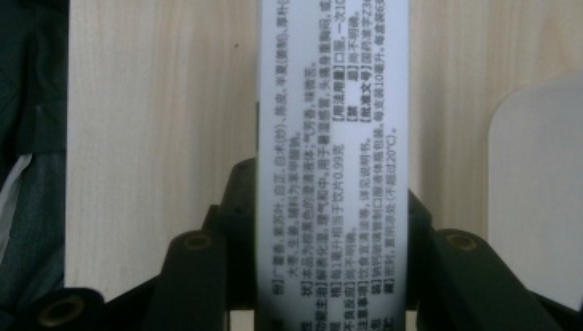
What distance separates the surface at x=32, y=21 from the camera?
1: 24.7 cm 2: 13.9 cm 3: 7.9 cm 4: 4.4 cm
-> 1: 24.7 cm
The surface at x=144, y=43: less than 10 cm from camera?
1: Yes 2: No
-> 2: No
Based on this photo, what's the distance between the surface at x=32, y=21 and the surface at x=3, y=133?
1: 8.6 cm 2: 18.7 cm
-> 1: 8.6 cm
Estimate how far from the lens the surface at x=564, y=197 is.
1: 10.1 cm 2: 5.4 cm 3: 18.8 cm 4: 34.9 cm
-> 3: 18.8 cm
How much is the distance from the surface at x=237, y=7 to the surface at x=564, y=197?
1: 19.7 cm 2: 92.7 cm 3: 55.3 cm 4: 33.0 cm
-> 1: 19.7 cm
Which one's nearer, the surface at x=139, y=39 or the surface at x=3, y=133?
1: the surface at x=139, y=39 2: the surface at x=3, y=133
-> 1: the surface at x=139, y=39
From where this photo was taken, how far away is the surface at x=176, y=32?
1: 7.4 cm 2: 4.8 cm 3: 17.2 cm 4: 11.3 cm
-> 3: 17.2 cm
How far into the scene is the surface at x=237, y=7, counting from the camera?
1: 24.3 cm 2: 17.3 cm
-> 2: 17.3 cm
